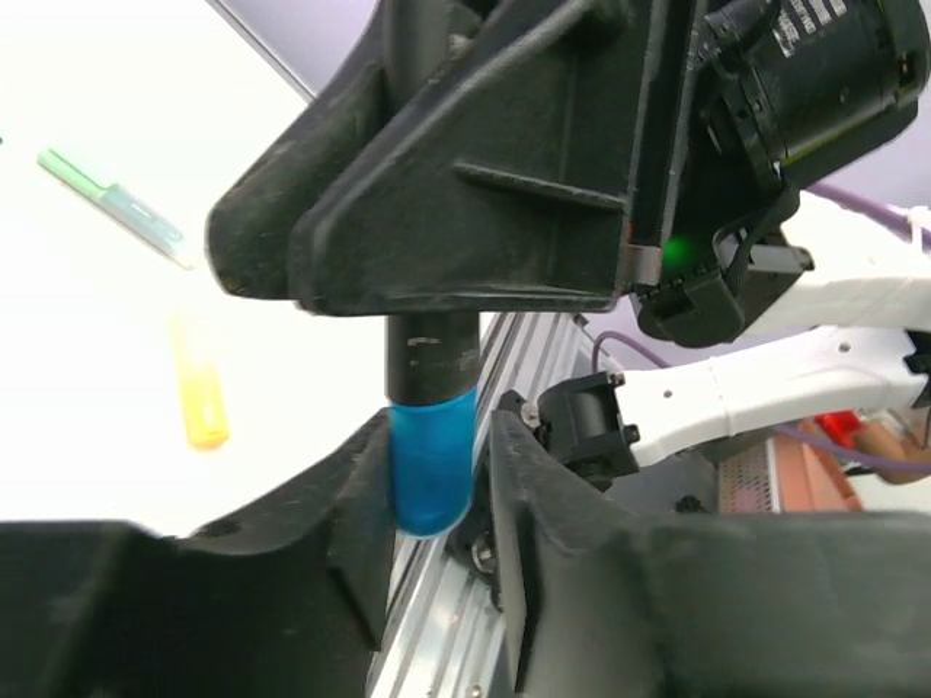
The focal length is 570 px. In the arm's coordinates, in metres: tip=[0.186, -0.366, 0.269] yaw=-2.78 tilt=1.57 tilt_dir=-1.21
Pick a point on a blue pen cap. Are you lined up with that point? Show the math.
Blue pen cap: pixel (431, 435)
Spot straight below the gripper: (447, 419)
Error right in the image ≈ -0.017 m
Error up in the image ≈ -0.019 m
Image right, in the arm's axes = (cos(yaw), sin(yaw)) = (cos(-2.78), sin(-2.78)) = (-0.935, -0.354)
Image up, in the arm's axes = (-sin(yaw), cos(yaw)) = (0.354, -0.935)
Move = error right × image right + error up × image up = -0.017 × (-0.935, -0.354) + (-0.019) × (0.354, -0.935) = (0.009, 0.024) m
New position = tip + move = (0.186, -0.366) + (0.009, 0.024) = (0.195, -0.342) m
Length of the move = √(0.009² + 0.024²) = 0.026 m
Lined up (within 0.02 m)? 0.026 ≥ 0.02, so no
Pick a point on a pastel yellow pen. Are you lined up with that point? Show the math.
Pastel yellow pen: pixel (198, 381)
Spot straight below the gripper: (447, 419)
Error right in the image ≈ -0.022 m
Error up in the image ≈ 0.142 m
Image right, in the arm's axes = (cos(yaw), sin(yaw)) = (cos(-2.78), sin(-2.78)) = (-0.935, -0.354)
Image up, in the arm's axes = (-sin(yaw), cos(yaw)) = (0.354, -0.935)
Move = error right × image right + error up × image up = -0.022 × (-0.935, -0.354) + 0.142 × (0.354, -0.935) = (0.071, -0.125) m
New position = tip + move = (0.186, -0.366) + (0.071, -0.125) = (0.257, -0.491) m
Length of the move = √(0.071² + (-0.125)²) = 0.144 m
Lined up (within 0.02 m)? 0.144 ≥ 0.02, so no
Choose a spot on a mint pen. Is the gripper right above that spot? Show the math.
Mint pen: pixel (108, 195)
Spot straight below the gripper: (447, 419)
Error right in the image ≈ -0.121 m
Error up in the image ≈ 0.256 m
Image right, in the arm's axes = (cos(yaw), sin(yaw)) = (cos(-2.78), sin(-2.78)) = (-0.935, -0.354)
Image up, in the arm's axes = (-sin(yaw), cos(yaw)) = (0.354, -0.935)
Move = error right × image right + error up × image up = -0.121 × (-0.935, -0.354) + 0.256 × (0.354, -0.935) = (0.204, -0.197) m
New position = tip + move = (0.186, -0.366) + (0.204, -0.197) = (0.390, -0.563) m
Length of the move = √(0.204² + (-0.197)²) = 0.284 m
Lined up (within 0.02 m)? 0.284 ≥ 0.02, so no
